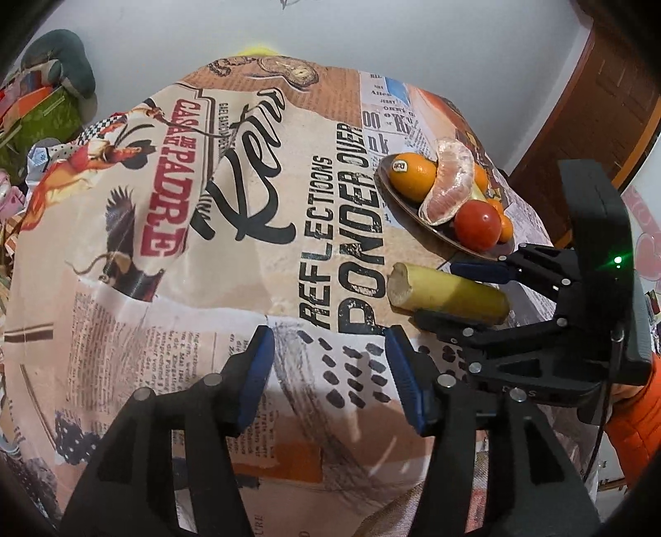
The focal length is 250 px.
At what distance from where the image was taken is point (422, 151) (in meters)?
0.367

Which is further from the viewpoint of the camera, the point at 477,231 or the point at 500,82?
the point at 500,82

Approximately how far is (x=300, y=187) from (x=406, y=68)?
52.64 inches

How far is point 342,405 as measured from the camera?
4.78 inches

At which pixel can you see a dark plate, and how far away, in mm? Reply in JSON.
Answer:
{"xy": [396, 193], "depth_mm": 251}

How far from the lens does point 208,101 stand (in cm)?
27.7

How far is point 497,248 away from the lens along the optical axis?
24.8 cm

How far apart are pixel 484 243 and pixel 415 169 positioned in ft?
0.323

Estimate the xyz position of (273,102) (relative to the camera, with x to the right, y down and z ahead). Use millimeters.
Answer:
(-77, -219, 282)

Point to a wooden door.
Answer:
(598, 95)

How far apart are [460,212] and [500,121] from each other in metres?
1.934

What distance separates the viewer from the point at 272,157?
9.95 inches

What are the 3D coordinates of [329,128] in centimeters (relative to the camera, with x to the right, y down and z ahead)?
(-0.3, -20.1, 33.2)

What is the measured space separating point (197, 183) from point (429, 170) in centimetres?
22.6

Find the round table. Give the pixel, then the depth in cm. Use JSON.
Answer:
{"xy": [123, 289], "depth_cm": 13.6}

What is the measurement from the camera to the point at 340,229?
0.697ft

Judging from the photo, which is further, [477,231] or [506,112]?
[506,112]

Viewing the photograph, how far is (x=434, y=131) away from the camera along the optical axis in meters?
0.401

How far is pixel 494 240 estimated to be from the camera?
0.664 ft

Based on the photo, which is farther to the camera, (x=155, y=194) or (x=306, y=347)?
(x=155, y=194)
